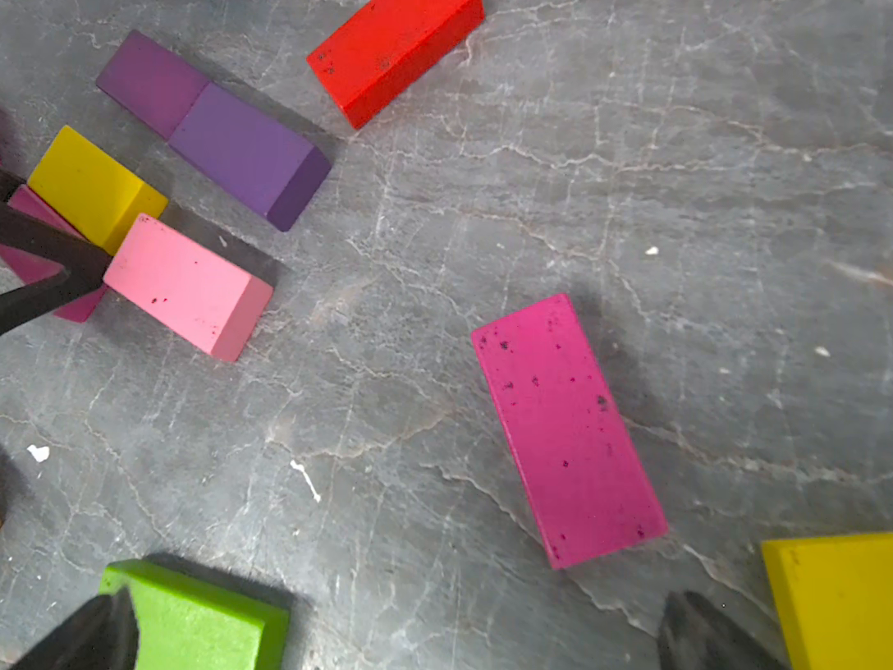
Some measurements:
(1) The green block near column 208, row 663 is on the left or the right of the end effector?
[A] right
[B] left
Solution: B
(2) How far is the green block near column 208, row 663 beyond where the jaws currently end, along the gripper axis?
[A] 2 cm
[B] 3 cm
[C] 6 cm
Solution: B
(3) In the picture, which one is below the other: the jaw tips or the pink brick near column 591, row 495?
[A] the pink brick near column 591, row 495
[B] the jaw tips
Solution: B
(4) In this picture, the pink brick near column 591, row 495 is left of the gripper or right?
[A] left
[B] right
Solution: B
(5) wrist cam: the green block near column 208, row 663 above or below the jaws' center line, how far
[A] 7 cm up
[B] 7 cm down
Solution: B
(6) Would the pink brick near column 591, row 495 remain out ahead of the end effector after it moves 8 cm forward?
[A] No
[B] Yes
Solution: A
